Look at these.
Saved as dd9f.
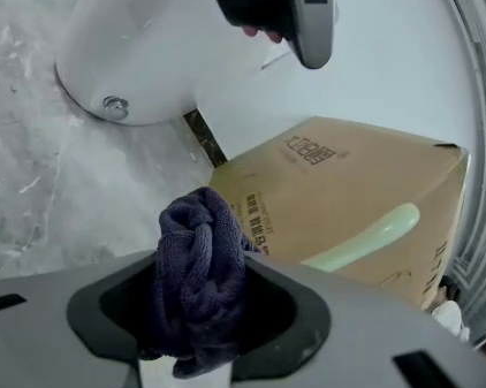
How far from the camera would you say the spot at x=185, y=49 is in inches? Roughly 8.8 inches from the viewpoint.
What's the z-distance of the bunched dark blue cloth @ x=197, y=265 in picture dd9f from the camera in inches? About 3.3 inches from the camera.
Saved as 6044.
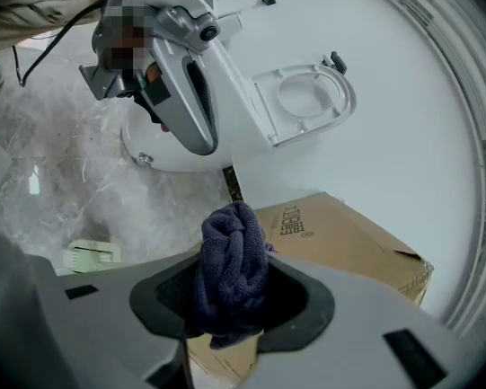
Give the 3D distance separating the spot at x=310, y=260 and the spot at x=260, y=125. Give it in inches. approx 13.9 inches
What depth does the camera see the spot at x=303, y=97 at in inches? It's about 22.3 inches away.
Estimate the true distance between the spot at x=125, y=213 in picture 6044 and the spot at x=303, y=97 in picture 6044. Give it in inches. About 35.5 inches apart.
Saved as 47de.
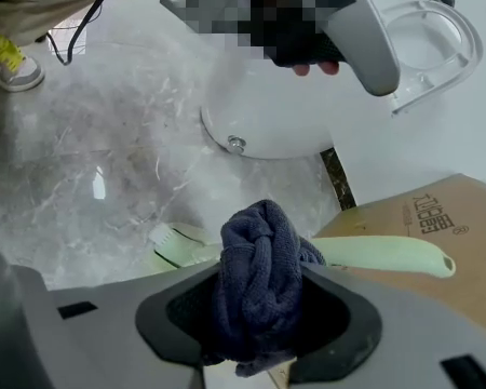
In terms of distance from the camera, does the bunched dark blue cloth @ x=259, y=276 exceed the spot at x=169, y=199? no
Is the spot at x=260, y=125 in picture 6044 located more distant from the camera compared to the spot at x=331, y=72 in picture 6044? no
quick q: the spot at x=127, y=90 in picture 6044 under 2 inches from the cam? no
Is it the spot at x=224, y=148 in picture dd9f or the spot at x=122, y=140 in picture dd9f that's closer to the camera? The closer one is the spot at x=122, y=140 in picture dd9f.
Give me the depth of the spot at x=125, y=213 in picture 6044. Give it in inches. 13.0 inches or so.
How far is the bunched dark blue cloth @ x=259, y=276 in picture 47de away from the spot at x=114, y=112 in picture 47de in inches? Straight line: 18.0 inches.
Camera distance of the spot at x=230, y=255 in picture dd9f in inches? That's 3.6 inches.
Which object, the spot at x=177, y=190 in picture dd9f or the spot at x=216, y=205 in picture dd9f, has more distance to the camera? The spot at x=177, y=190 in picture dd9f is more distant.
